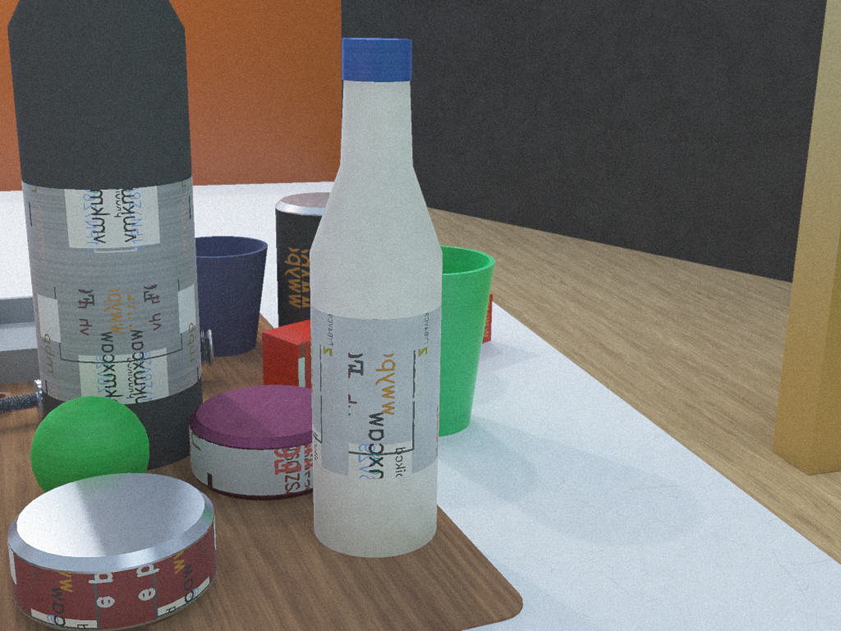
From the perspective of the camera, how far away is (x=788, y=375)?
230.9 cm

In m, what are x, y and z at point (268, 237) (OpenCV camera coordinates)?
(-0.171, -0.088, 1.148)

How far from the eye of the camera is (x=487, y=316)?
30.69 inches

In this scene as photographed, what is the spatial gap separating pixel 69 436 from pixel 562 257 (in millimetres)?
3913

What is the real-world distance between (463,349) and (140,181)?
0.20 meters

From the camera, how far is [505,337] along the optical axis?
31.66 inches

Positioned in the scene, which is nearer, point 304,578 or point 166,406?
point 304,578

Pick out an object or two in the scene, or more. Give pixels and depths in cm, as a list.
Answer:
- bottle (375,323): 43.9 cm
- can (255,443): 51.3 cm

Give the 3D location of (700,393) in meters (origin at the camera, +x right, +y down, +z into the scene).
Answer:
(0.759, 0.211, 2.763)

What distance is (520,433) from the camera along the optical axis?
618 millimetres

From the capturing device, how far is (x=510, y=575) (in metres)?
0.46

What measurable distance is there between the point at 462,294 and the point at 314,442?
0.15 meters

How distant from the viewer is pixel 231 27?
1.44m

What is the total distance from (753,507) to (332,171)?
3.613 feet

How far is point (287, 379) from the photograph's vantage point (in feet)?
2.19

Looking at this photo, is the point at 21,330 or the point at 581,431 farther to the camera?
the point at 21,330

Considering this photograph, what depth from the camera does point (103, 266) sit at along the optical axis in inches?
20.46

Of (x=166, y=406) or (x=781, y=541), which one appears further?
(x=166, y=406)
